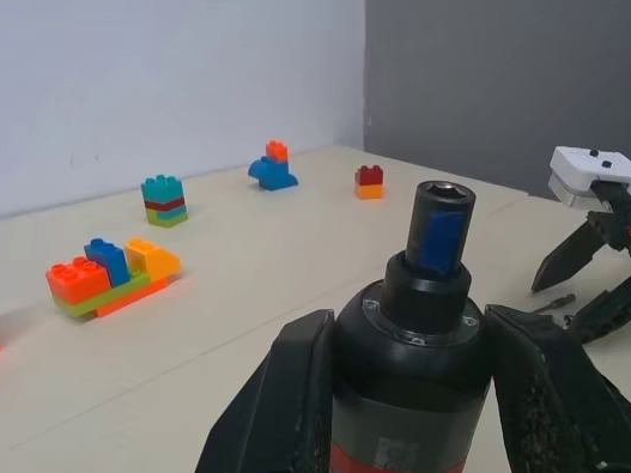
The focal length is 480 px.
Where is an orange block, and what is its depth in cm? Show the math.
Location: (74, 282)
Edge pixels: (51, 288), (105, 271)
Span in the image = √((105 - 51)² + (288 - 271)²) = 57 px
True span ≈ 4.3 cm
Distance = focal length · true span / span in the image = 480 · 4.3 / 57 = 36.2 cm
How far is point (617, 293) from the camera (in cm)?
31.6
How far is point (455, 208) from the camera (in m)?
0.082
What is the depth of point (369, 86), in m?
0.959
